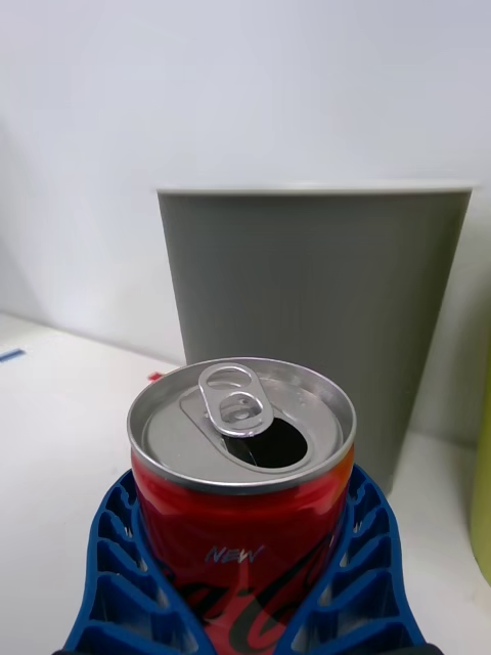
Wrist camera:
lens-to-point at <436, 365> distance: 35.8 centimeters
direct distance the point at <385, 70>–the point at <477, 298>: 19.4 centimeters
3D distance between the point at <89, 319> and the point at <360, 199>: 52.4 centimeters
distance from the point at <115, 357> to the point at <248, 279>: 40.2 centimeters
the point at <115, 357> distance to camera: 55.8 centimeters
